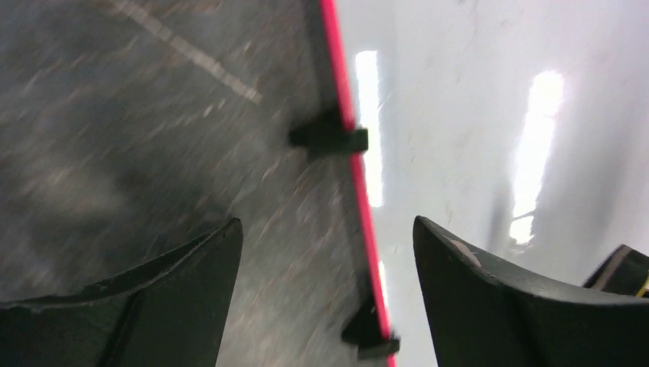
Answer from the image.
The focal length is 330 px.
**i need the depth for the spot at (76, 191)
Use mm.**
It's about 103mm away.

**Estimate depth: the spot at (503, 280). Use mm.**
That's 79mm.

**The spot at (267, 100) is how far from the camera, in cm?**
The spot at (267, 100) sits about 15.7cm away.

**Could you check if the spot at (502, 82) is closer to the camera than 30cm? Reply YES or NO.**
YES

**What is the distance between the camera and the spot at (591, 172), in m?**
About 0.221m from the camera.

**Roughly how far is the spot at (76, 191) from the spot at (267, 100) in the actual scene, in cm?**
The distance is about 8.5cm.

